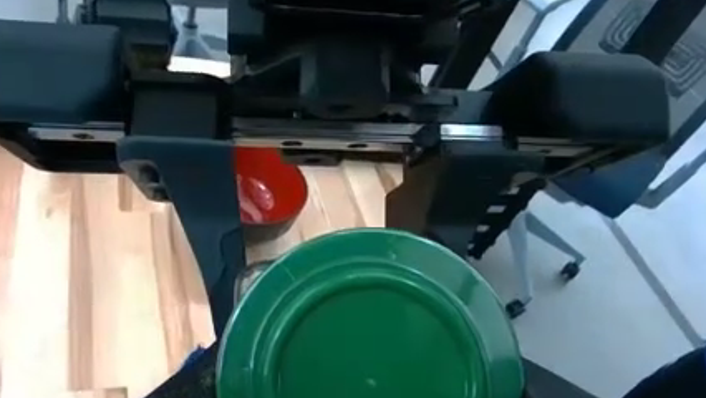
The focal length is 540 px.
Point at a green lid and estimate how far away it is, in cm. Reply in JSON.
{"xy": [368, 383], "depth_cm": 7.7}
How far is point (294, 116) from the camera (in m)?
0.158
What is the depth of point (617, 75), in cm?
14.3
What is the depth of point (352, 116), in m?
0.150
